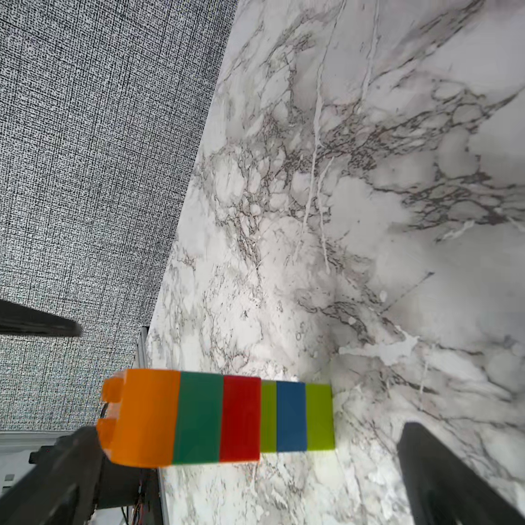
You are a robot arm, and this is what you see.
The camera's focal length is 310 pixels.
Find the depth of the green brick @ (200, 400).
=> 13.7 cm
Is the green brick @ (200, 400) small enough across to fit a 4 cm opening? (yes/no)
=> yes
